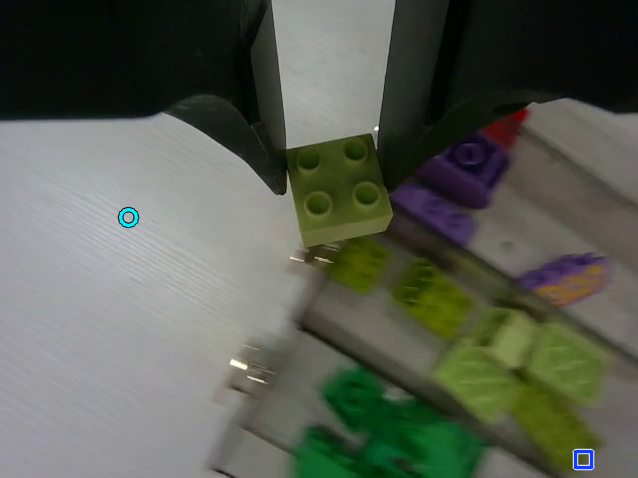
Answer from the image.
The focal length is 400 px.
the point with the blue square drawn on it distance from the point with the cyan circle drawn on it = 32.1 cm
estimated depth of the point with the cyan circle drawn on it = 24.7 cm
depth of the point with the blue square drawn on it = 24.1 cm
